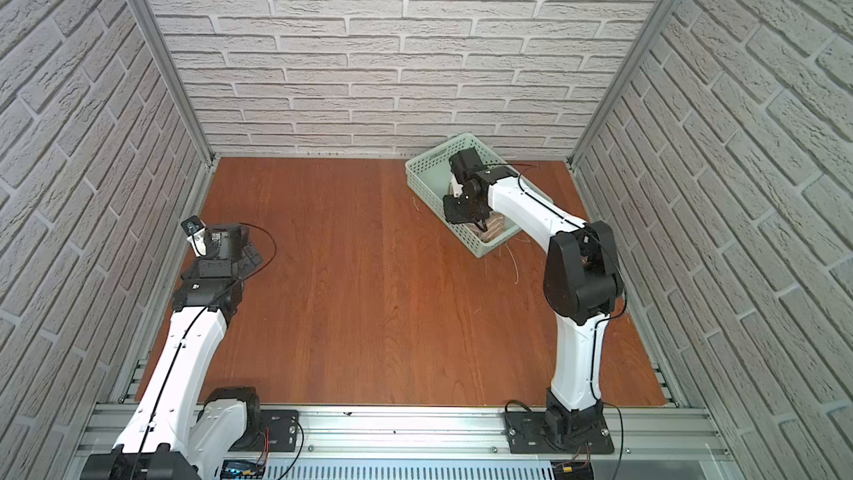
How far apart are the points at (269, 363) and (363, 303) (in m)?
0.245
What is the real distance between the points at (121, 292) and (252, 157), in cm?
54.5
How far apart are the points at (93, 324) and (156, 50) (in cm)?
64.1
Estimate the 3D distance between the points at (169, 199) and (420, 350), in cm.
76.2
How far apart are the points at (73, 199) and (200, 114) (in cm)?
50.6
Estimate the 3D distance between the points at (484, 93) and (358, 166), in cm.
42.9
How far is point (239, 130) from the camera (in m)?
1.191
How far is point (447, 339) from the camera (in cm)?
87.6
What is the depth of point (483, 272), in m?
0.982
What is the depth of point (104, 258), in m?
0.793
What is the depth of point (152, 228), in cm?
97.1
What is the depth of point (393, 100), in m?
1.112
